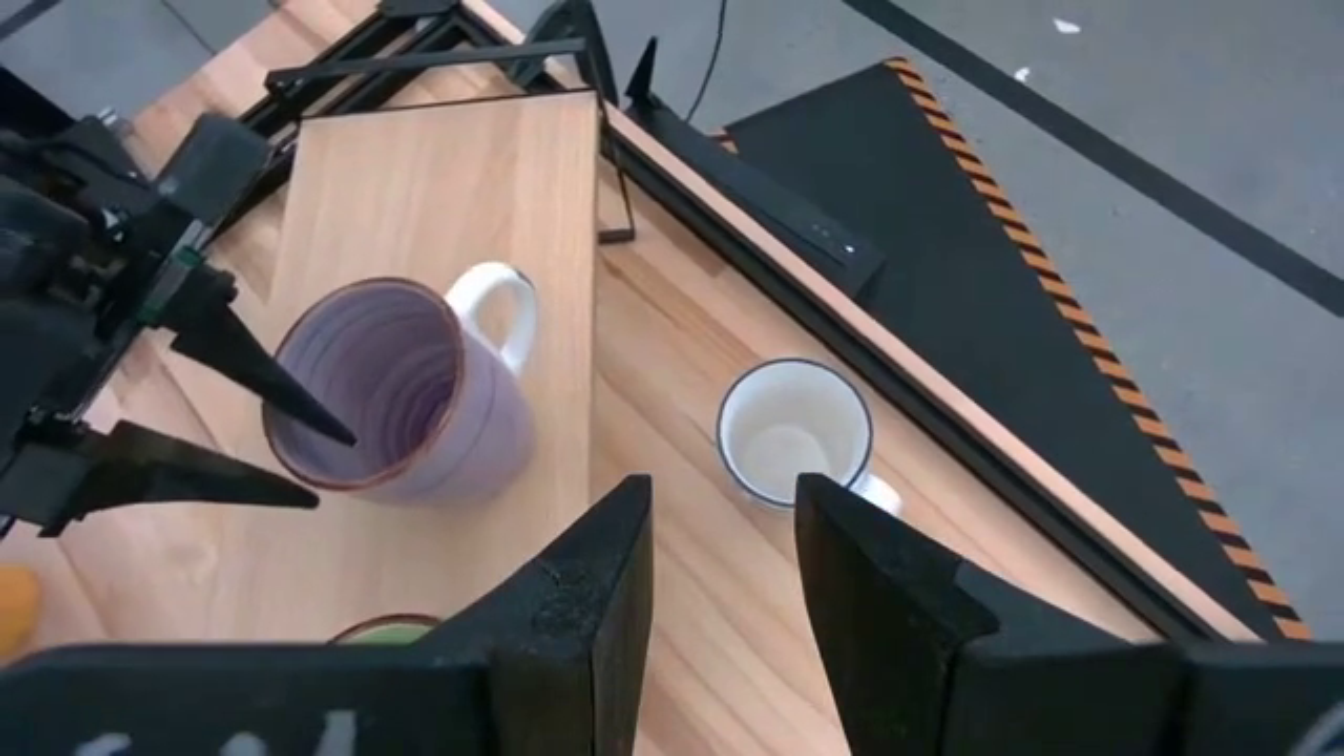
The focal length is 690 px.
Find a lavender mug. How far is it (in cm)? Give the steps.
Location: (389, 353)
Edge pixels: (400, 280), (400, 500)
Size in pixels = 500 - 280 = 220 px
Real size ≈ 8.6 cm
Depth = focal length · real size / size in pixels = 690 · 8.6 / 220 = 27.0 cm
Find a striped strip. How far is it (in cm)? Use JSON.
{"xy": [1221, 523], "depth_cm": 126.4}
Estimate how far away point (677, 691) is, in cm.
44.6
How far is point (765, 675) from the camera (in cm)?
44.4
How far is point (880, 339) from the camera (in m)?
0.497
